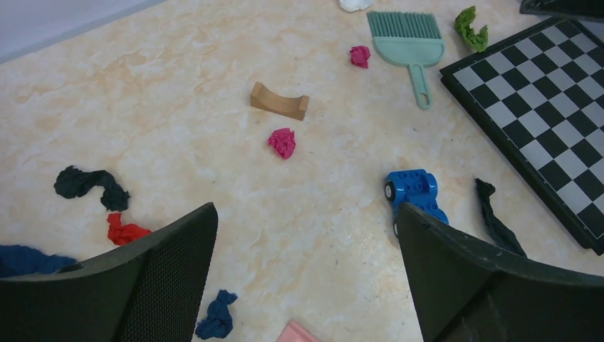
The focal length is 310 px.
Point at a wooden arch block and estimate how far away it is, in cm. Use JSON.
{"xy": [279, 100], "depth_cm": 42.5}
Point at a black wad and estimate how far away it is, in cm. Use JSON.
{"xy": [89, 185], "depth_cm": 35.6}
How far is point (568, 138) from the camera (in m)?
0.440
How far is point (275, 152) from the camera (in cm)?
40.4
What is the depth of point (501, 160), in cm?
43.9
